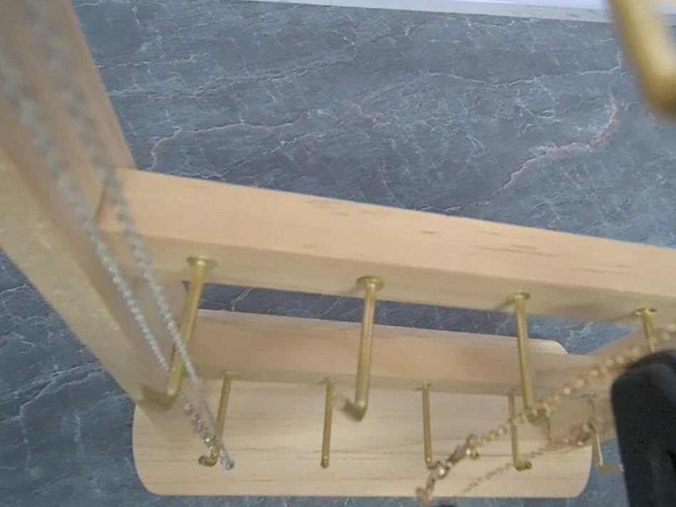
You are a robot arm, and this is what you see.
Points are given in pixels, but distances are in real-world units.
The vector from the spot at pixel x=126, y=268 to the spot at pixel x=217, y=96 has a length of 27.6 cm.
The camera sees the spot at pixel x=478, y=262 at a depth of 11.5 cm.
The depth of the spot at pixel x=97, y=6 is 39.1 cm.
